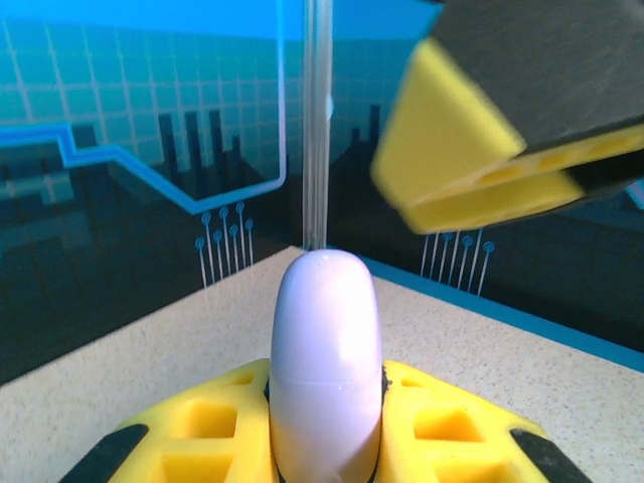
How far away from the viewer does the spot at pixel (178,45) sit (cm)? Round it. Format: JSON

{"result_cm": 54}

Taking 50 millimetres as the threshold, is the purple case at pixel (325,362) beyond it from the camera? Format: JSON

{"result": true}

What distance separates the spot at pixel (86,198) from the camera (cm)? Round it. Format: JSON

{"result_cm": 50}

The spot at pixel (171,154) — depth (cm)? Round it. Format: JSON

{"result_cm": 58}

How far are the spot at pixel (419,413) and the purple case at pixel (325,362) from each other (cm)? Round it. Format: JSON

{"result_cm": 2}

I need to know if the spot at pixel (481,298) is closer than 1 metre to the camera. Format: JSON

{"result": true}

